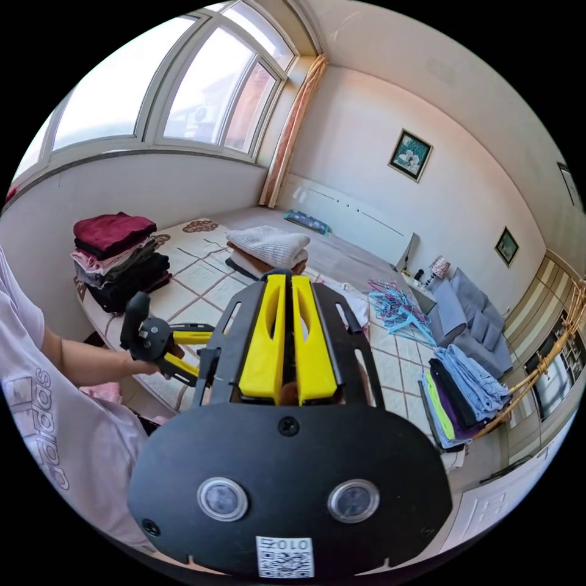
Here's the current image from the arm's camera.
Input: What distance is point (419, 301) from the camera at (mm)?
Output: 1824
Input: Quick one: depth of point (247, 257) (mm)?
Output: 726
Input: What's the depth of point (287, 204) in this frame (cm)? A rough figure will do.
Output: 208
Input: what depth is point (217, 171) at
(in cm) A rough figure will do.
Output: 104
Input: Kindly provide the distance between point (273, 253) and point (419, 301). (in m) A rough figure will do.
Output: 2.04
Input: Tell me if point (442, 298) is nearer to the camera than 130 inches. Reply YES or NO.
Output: YES
